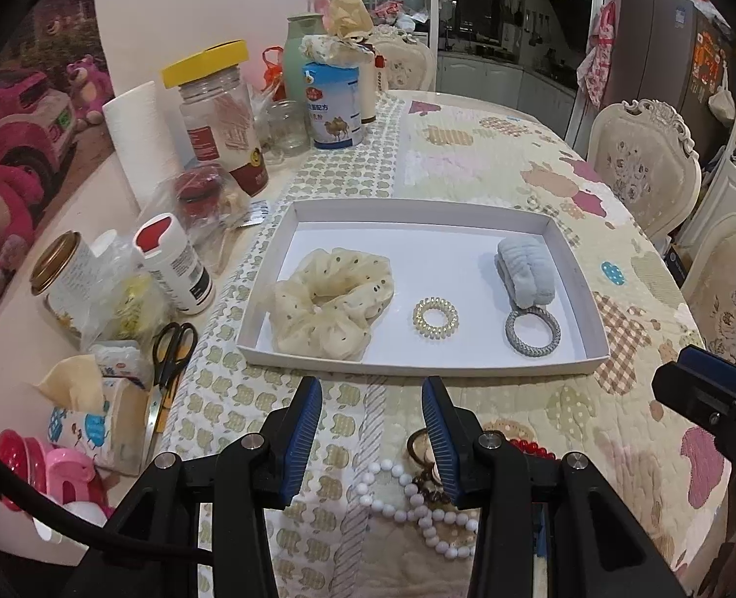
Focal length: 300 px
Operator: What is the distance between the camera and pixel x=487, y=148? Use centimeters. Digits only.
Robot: 52.1
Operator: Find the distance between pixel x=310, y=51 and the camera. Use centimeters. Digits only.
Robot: 37.9
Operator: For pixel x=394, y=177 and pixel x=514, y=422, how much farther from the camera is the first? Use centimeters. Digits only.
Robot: 22.7
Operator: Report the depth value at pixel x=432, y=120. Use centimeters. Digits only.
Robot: 61.5
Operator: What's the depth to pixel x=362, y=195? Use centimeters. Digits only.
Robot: 41.1
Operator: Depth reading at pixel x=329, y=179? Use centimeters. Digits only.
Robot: 44.8
